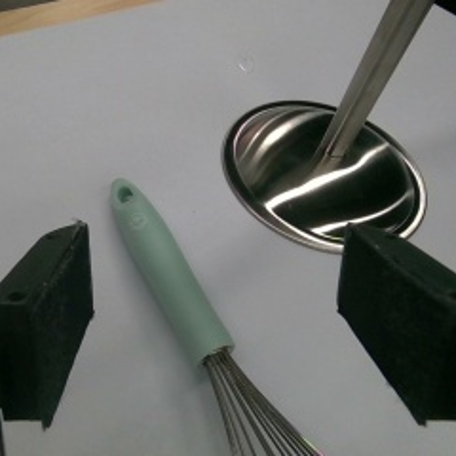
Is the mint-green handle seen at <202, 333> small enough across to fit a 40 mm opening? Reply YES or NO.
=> YES
